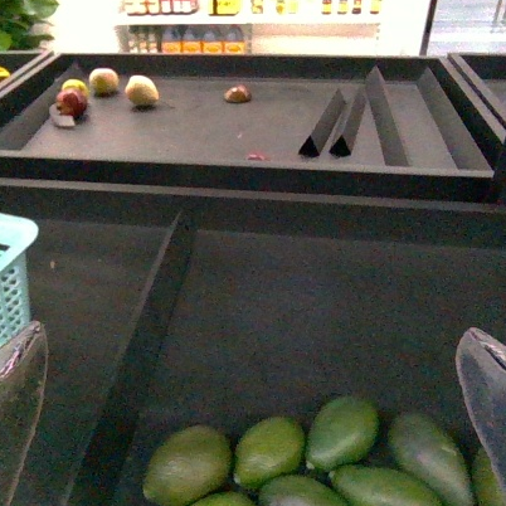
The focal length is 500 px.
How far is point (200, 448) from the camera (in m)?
0.47
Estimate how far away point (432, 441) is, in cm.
46.8
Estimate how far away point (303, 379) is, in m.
0.58
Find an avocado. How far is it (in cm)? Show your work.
Position in the image: (390, 499)
Edges: (344, 496), (437, 496)
Apparent size = 437 - 344 = 93 px
Actual size ~ 8.0 cm
Distance = focal length * actual size / apparent size = 500 * 8.0 / 93 = 43.0 cm
